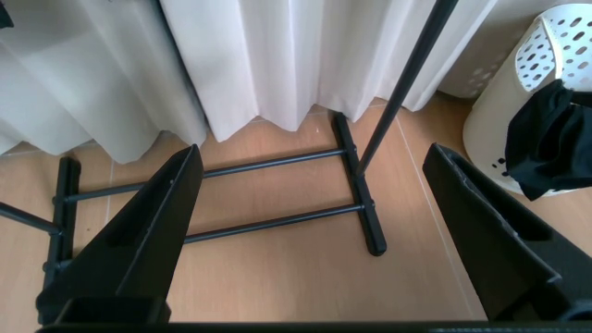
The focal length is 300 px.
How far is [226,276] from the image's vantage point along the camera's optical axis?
71.2cm

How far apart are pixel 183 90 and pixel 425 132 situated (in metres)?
0.683

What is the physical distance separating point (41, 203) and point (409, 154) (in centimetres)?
100.5

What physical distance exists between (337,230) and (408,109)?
0.451 meters

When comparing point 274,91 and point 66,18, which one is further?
point 274,91

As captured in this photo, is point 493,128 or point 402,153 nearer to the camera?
point 493,128

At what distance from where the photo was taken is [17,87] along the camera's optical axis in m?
0.612

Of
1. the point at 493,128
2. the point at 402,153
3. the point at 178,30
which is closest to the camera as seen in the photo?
the point at 178,30

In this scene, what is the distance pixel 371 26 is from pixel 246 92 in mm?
326

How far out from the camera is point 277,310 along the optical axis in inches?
26.85

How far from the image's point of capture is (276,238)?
0.752m

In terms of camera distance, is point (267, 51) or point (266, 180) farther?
point (266, 180)

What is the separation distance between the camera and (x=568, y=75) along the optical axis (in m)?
0.813

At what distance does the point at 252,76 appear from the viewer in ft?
2.352

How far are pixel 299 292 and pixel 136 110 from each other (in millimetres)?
578

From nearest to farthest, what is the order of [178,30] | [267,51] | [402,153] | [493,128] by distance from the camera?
1. [178,30]
2. [267,51]
3. [493,128]
4. [402,153]

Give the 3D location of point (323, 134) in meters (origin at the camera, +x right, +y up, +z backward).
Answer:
(0.085, 0.095, -0.885)

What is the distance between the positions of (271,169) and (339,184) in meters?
0.190

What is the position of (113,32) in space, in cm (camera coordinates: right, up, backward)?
(-33.1, 24.6, -54.7)

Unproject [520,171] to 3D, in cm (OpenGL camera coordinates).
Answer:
(45.7, -0.9, -60.6)

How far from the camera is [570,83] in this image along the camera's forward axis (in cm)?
82.5

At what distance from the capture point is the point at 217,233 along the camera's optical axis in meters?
0.741

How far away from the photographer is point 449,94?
95.9cm
